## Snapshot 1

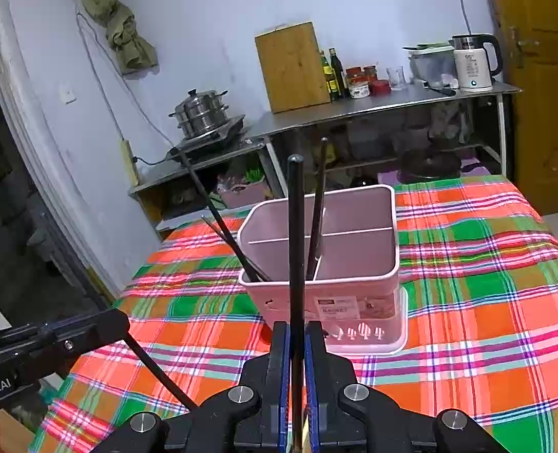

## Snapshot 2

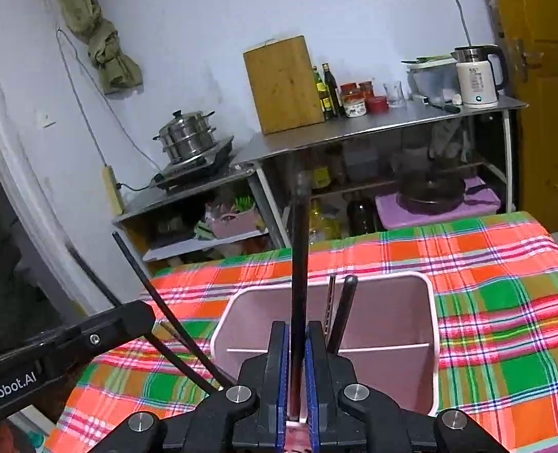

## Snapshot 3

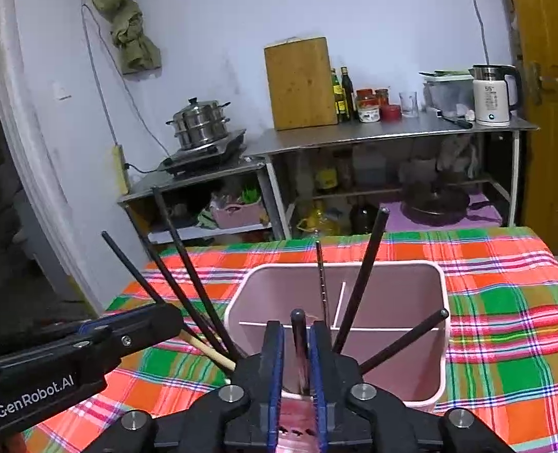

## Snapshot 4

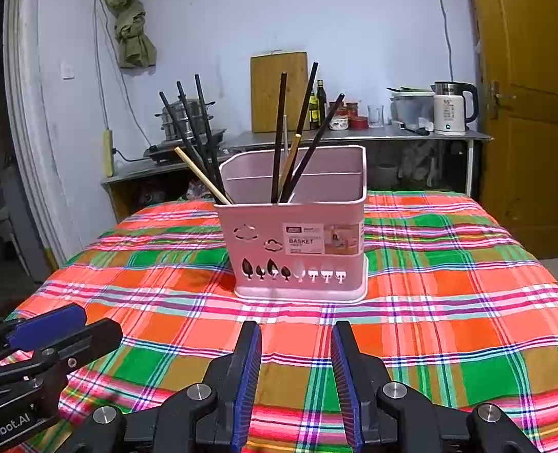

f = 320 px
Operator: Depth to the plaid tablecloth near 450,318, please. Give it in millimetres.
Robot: 252 mm
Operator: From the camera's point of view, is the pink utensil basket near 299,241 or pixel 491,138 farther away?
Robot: pixel 491,138
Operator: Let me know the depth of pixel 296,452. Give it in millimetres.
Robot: 166 mm
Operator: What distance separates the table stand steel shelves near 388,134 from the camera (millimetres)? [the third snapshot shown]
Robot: 1064 mm
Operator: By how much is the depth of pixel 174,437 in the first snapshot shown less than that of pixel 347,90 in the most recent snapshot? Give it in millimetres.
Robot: 1494 mm
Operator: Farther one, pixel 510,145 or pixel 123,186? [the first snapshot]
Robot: pixel 123,186
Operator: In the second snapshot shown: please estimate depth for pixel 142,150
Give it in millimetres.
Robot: 1667 mm
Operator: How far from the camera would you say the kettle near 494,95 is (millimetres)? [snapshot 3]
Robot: 882 mm
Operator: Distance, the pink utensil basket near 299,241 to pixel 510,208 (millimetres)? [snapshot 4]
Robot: 1548 mm
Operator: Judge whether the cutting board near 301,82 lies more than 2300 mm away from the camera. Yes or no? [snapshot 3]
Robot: no
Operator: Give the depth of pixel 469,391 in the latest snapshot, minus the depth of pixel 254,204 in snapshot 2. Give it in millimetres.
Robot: -1113 mm
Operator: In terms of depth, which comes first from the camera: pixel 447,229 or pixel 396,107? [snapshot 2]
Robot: pixel 447,229
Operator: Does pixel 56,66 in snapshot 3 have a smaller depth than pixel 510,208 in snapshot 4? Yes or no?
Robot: yes
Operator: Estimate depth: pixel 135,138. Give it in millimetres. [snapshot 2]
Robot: 1638 mm
